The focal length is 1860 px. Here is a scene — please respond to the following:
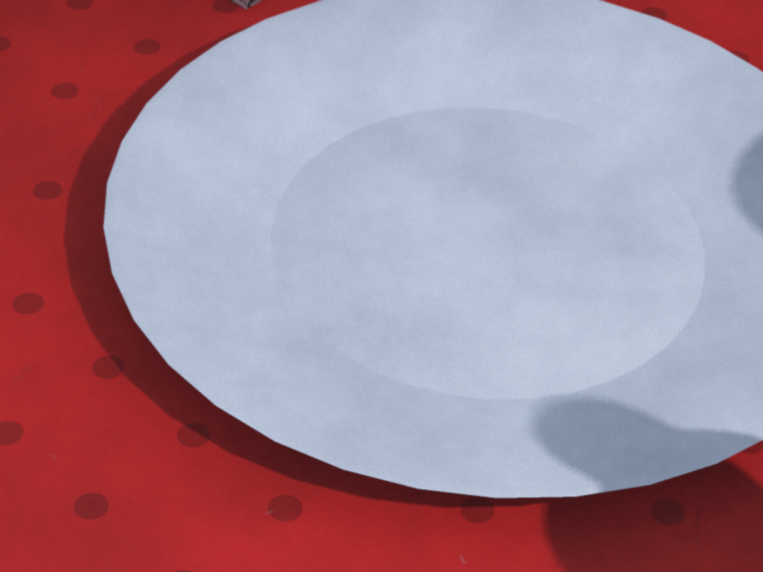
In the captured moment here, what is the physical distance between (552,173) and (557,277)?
0.05m

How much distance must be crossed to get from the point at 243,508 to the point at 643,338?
0.437 ft

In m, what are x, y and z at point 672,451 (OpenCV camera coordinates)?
(0.079, 0.045, 0.502)

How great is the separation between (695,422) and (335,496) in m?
0.10

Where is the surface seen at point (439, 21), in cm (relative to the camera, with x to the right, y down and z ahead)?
(2.0, -9.2, 64.7)

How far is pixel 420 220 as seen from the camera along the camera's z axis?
23.16 inches

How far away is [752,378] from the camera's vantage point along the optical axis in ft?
1.73

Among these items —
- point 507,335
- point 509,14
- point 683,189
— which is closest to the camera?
point 507,335

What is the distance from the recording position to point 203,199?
22.85 inches

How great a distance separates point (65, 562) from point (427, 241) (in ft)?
0.52

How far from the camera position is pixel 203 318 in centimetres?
53.8

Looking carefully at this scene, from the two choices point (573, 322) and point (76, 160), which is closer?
point (573, 322)

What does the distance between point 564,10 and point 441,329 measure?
0.503ft

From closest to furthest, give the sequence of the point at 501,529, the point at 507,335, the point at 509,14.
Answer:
the point at 501,529 < the point at 507,335 < the point at 509,14

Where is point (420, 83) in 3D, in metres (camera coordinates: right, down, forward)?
(0.013, -0.069, 0.634)

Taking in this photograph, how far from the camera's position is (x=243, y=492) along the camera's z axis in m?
0.51

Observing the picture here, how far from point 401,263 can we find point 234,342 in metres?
0.07

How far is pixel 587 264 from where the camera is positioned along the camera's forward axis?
22.68 inches

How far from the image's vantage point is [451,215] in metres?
0.59

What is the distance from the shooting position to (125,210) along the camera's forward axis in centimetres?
56.3

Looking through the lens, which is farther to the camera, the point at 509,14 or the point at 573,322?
the point at 509,14

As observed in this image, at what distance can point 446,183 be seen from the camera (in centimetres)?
60.2
